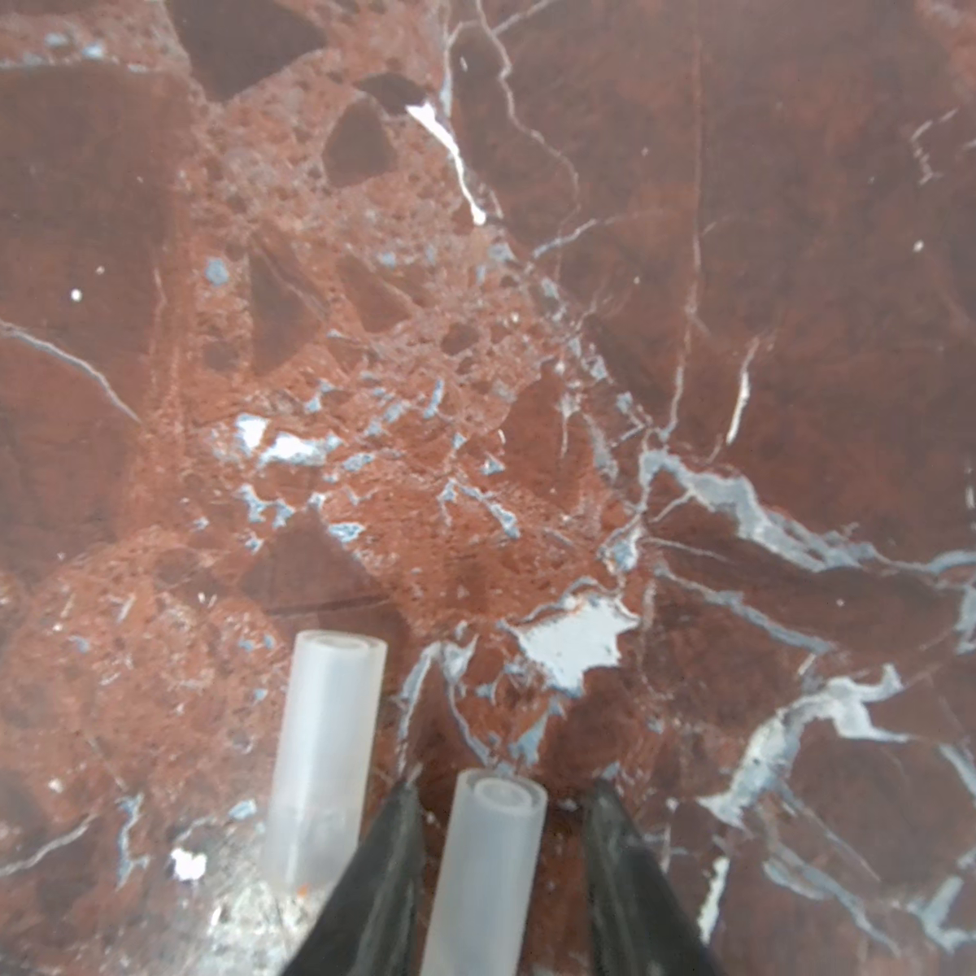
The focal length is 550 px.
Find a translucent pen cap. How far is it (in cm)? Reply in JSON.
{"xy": [338, 662], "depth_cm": 9.0}
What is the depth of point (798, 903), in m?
0.098
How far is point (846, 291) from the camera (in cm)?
10.8
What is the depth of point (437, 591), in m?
0.102
